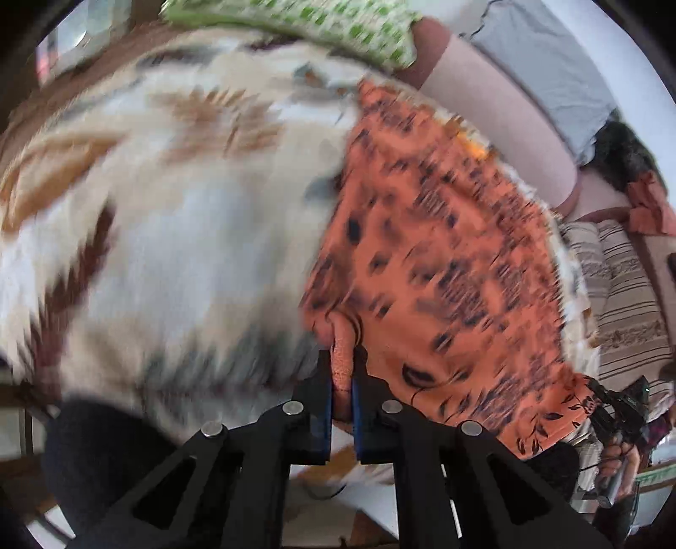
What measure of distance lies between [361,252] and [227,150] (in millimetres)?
118

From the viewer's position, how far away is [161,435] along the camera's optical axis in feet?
0.332

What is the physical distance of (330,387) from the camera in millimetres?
90

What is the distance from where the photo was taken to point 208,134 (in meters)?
0.152

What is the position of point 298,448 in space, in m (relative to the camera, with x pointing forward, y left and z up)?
(0.066, 0.011, -0.047)

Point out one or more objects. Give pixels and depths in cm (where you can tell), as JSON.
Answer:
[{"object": "grey pillow", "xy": [549, 63]}, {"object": "green-and-white patterned cloth", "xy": [338, 30]}, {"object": "striped cloth", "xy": [612, 295]}, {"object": "pink bolster", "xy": [499, 123], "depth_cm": 48.0}]

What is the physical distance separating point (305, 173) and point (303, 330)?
11.7 centimetres

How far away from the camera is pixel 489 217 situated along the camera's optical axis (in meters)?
0.287

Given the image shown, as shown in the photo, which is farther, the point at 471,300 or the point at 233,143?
the point at 471,300

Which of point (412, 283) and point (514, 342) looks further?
point (514, 342)

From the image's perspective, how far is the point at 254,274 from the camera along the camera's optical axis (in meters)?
0.135

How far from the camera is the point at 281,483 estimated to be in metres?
0.051

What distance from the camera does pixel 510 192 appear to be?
0.391 m

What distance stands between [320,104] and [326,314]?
0.785 ft

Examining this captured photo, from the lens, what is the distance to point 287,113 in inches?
8.06

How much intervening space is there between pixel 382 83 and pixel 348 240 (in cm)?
37.7

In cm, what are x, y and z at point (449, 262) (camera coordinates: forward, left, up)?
(20.8, -9.7, 2.4)

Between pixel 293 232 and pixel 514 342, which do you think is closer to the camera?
pixel 293 232
